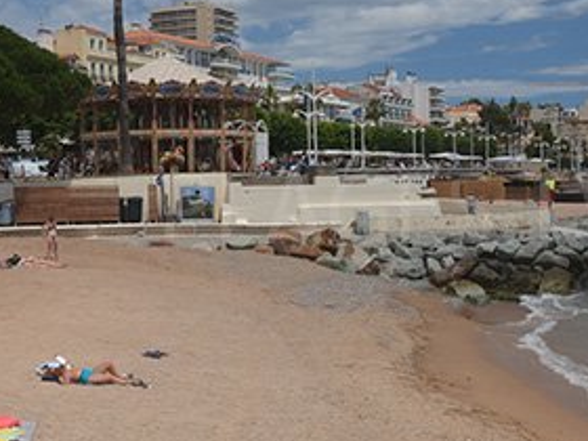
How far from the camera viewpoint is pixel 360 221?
131ft

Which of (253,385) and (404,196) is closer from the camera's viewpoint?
(253,385)

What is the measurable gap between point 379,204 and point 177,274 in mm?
14912

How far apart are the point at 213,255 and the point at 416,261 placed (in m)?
6.99

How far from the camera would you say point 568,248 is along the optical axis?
35.4 m

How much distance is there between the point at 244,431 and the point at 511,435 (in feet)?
13.0

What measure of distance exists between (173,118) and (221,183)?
10.7 metres

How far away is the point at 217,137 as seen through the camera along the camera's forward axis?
167 feet

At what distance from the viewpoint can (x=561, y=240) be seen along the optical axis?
36.7m

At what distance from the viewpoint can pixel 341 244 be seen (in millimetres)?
36486

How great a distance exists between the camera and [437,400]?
53.1 ft

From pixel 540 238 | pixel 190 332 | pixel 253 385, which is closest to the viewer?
pixel 253 385

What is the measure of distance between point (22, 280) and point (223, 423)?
43.5ft

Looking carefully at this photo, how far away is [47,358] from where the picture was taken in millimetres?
16612

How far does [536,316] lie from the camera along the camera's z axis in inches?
1097

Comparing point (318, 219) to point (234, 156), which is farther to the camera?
point (234, 156)

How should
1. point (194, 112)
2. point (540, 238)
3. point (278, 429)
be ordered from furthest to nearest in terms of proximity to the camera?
point (194, 112)
point (540, 238)
point (278, 429)

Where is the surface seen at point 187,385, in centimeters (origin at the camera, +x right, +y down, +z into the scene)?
(-162, 254, 1554)

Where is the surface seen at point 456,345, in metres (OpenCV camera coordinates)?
(3.69, 2.83, 22.46)

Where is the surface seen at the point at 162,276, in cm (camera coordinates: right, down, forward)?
(-370, 157, 2857)

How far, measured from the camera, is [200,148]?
5206 centimetres

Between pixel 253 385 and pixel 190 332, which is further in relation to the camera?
pixel 190 332

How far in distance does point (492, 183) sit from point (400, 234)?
1679 cm
